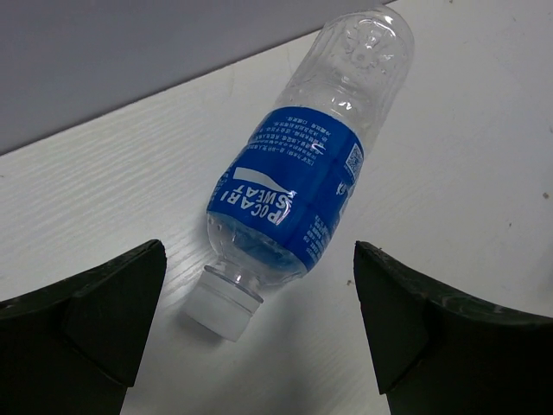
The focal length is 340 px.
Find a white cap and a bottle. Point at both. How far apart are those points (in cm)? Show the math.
White cap: at (218, 303), depth: about 16.2 cm
Bottle: at (279, 201), depth: about 14.6 cm
Gap in the image plane: about 5.6 cm
Depth gap = 16.2 - 14.6 = 1.6 cm
Total distance = sqrt(gap in the image plane^2 + depth gap^2) = sqrt(5.6^2 + 1.6^2) = 5.8 cm
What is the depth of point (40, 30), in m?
0.14
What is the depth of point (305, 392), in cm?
18.3
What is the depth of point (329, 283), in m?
0.21
